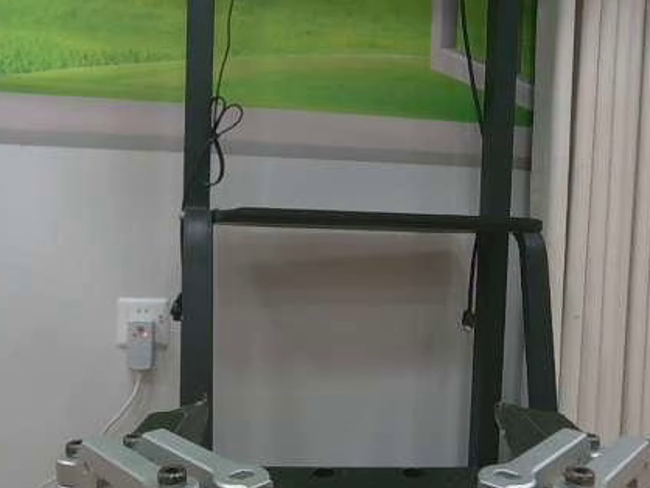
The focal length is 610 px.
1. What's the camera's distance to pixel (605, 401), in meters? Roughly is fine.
about 1.07 m
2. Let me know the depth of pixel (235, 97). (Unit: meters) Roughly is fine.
about 1.07 m
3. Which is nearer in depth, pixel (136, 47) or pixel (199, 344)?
pixel (199, 344)
